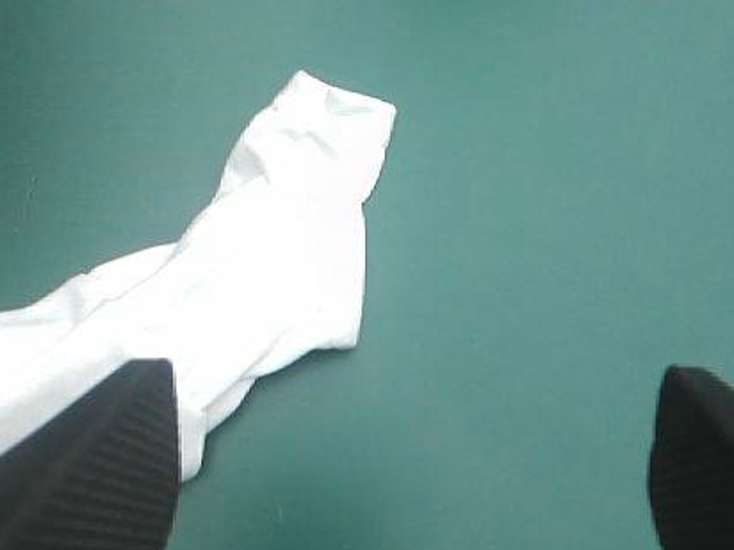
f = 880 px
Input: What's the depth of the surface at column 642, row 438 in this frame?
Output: About 37.1 cm
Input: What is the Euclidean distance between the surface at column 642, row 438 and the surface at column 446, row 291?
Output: About 10.1 cm
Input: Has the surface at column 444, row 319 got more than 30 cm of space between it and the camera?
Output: Yes
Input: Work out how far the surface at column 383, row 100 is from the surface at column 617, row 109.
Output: About 11.0 cm
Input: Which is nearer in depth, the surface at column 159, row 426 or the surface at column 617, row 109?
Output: The surface at column 159, row 426
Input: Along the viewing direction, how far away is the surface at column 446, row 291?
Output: About 37.9 cm
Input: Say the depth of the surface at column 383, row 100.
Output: About 39.7 cm
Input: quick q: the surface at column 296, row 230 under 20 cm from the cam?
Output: No
